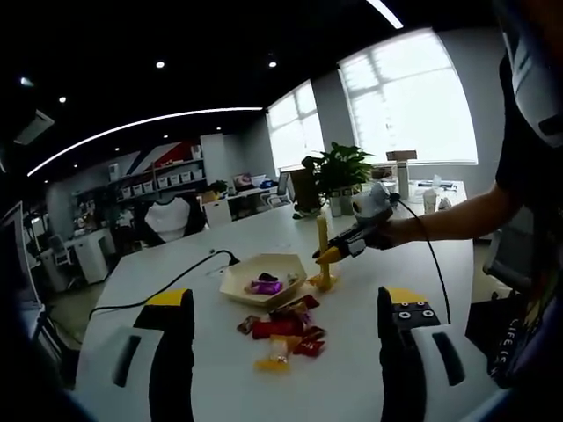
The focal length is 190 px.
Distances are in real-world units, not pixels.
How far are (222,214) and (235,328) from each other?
2663 millimetres

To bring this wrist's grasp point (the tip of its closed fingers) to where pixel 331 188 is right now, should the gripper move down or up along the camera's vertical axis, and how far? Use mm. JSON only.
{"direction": "up", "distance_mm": 154}

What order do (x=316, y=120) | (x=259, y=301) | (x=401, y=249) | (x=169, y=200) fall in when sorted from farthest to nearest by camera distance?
(x=316, y=120), (x=169, y=200), (x=401, y=249), (x=259, y=301)

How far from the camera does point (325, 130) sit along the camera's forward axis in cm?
278.1

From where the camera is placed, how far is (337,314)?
278mm

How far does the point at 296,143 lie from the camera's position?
11.606 ft

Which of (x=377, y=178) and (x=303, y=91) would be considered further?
(x=303, y=91)

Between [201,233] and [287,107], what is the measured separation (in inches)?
133.30

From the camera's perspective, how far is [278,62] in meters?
2.45

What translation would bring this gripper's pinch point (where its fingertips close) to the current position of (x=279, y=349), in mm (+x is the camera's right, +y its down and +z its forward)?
(-7, 148, 81)

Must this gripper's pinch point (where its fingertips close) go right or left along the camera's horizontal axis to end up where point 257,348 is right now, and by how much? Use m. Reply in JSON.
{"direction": "left", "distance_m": 0.043}

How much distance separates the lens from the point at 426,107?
1.45 meters

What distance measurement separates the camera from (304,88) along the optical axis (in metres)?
2.91

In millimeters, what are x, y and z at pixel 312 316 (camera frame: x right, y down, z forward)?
(48, 191, 288)

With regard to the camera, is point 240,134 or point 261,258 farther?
point 240,134

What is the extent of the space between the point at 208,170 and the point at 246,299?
16.324ft

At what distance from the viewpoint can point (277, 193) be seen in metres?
2.79

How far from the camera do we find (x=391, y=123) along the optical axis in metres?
1.91

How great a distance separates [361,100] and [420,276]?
8.576 ft

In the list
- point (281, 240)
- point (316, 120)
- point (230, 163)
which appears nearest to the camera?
point (281, 240)

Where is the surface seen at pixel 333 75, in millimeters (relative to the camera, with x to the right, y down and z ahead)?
(752, -2111, 2272)

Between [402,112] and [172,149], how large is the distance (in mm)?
5390

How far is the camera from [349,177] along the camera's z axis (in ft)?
2.93

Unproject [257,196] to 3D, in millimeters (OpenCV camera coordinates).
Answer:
(-560, -248, 3554)

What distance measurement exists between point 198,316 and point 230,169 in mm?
5142

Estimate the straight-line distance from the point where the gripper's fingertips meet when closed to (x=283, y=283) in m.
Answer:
0.30

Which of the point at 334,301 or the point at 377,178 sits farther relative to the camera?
the point at 377,178
